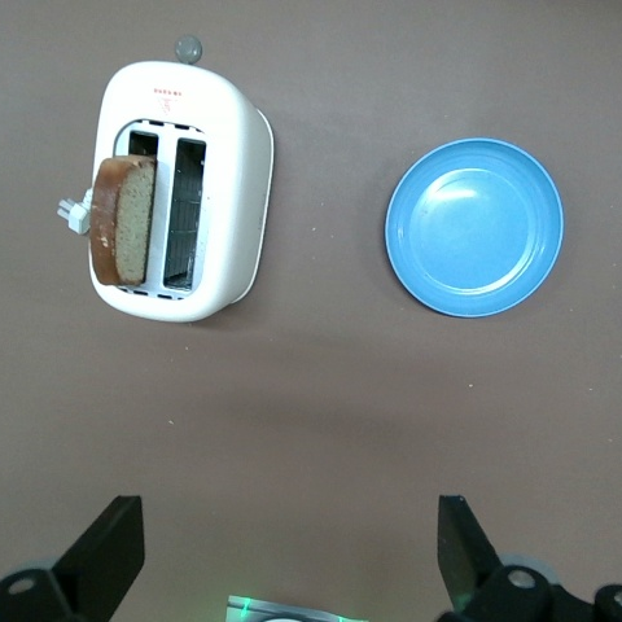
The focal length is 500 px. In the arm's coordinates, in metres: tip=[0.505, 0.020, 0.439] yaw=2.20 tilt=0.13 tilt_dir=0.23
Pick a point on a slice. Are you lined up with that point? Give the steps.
Slice: pixel (122, 191)
Spot straight below the gripper: (334, 290)
Error right in the picture: about -0.151 m
Error up in the picture: about 0.111 m
Picture right, in the arm's axes = (cos(yaw), sin(yaw)) = (cos(2.20), sin(2.20)) = (-0.589, 0.808)
Picture up, in the arm's axes = (-sin(yaw), cos(yaw)) = (-0.808, -0.589)
Move = error right * picture right + error up * picture up = -0.151 * (-0.589, 0.808) + 0.111 * (-0.808, -0.589) = (-0.001, -0.187) m
Goal = tip + move = (0.505, 0.020) + (-0.001, -0.187) = (0.504, -0.167) m
Distance to move = sqrt((-0.001)^2 + (-0.187)^2) = 0.187 m
Lined up (within 0.02 m)? 0.187 >= 0.02, so no
